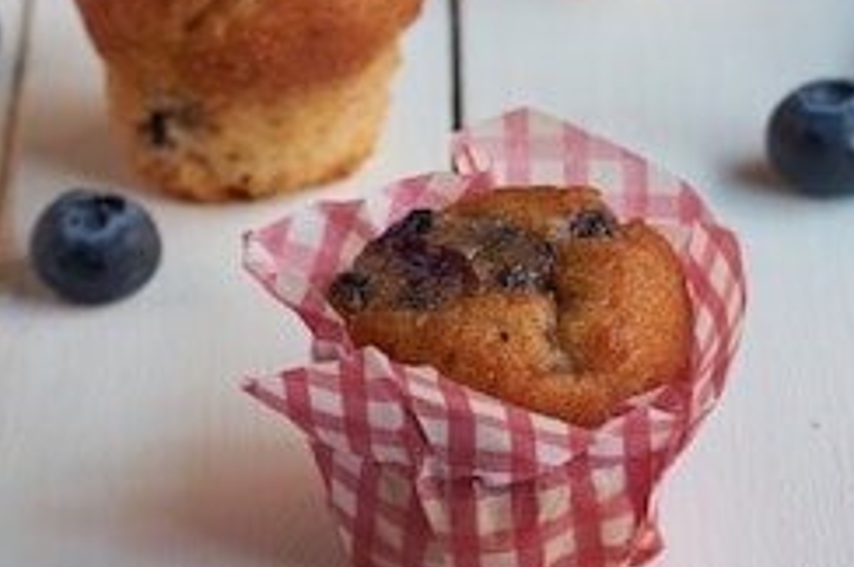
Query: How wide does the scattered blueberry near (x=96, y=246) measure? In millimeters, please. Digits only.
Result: 17
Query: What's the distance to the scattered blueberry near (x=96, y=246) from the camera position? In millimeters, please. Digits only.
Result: 636
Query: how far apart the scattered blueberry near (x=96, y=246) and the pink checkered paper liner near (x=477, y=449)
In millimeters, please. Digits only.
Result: 76
